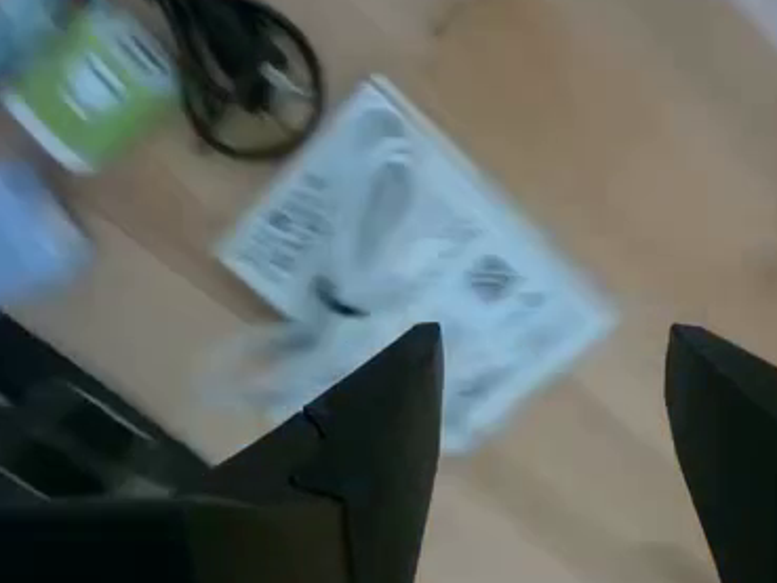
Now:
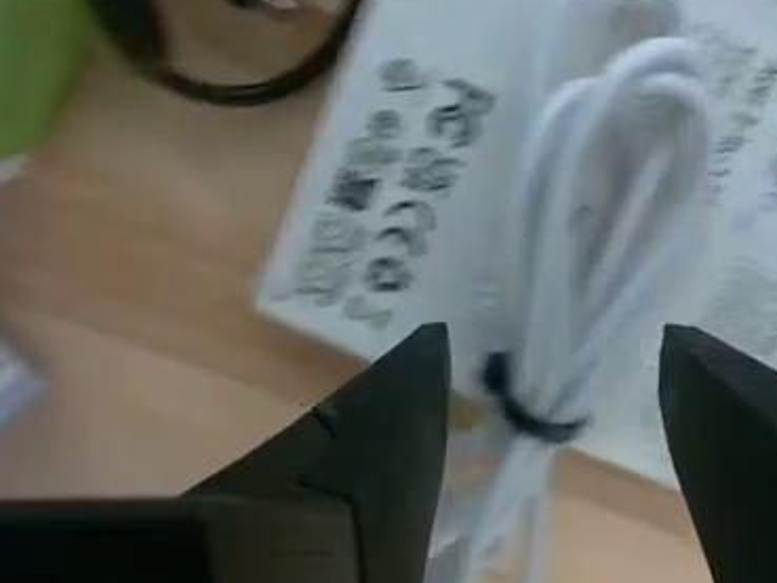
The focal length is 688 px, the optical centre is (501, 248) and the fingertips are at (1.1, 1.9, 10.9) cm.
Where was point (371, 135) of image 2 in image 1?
[294, 200]
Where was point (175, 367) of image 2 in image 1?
[166, 270]
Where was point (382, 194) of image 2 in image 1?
[291, 226]
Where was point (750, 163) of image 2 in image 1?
[455, 268]
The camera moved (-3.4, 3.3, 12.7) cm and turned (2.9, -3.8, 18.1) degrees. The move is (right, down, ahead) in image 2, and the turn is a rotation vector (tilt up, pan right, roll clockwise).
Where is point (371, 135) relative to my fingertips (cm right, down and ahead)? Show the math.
Match in image 1: (294, 200)
Lens distortion: small
Corrected for the turn = (294, 200) rotated by (-2.9, 3.8, -18.1) degrees = (343, 293)
Shift in y = 293 - 135 = 158 px
Pixels from centre = 293 - 248 = 45 px
Depth = (focal length · move down - pixels from centre · move ahead) / shift = (688 · 3.3 - 45 · 12.7) / 158 = (2270.4 - 571.5) / 158 = 1698.9 / 158 = 10.8 cm
Right of the camera = (x - centre x) · depth / focal length = (371 - 501) · 10.8 / 688 = -2.0 cm
Down from the camera = (y - centre y) · depth / focal length = (135 - 248) · 10.8 / 688 = -1.8 cm
From the fingertips = (right, down, depth) - fingertips = (-2.0, -1.8, 10.8) - (1.1, 1.9, 10.9) = (-3.1, -3.7, -0.1) cm
Would the fingertips close on that exact spot? no
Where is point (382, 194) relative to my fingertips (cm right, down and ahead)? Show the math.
Match in image 1: (291, 226)
Lens distortion: small
Corrected for the turn = (291, 226) rotated by (-2.9, 3.8, -18.1) degrees = (348, 319)
Shift in y = 319 - 194 = 125 px
Pixels from centre = 319 - 248 = 71 px
Depth = (focal length · move down - pixels from centre · move ahead) / shift = (688 · 3.3 - 71 · 12.7) / 125 = (2270.4 - 901.7) / 125 = 1368.7 / 125 = 10.9 cm
Right of the camera = (x - centre x) · depth / focal length = (382 - 501) · 10.9 / 688 = -1.9 cm
Down from the camera = (y - centre y) · depth / focal length = (194 - 248) · 10.9 / 688 = -0.9 cm
From the fingertips = (right, down, depth) - fingertips = (-1.9, -0.9, 10.9) - (1.1, 1.9, 10.9) = (-3.0, -2.8, 0.0) cm
Would the fingertips close on that exact spot? no
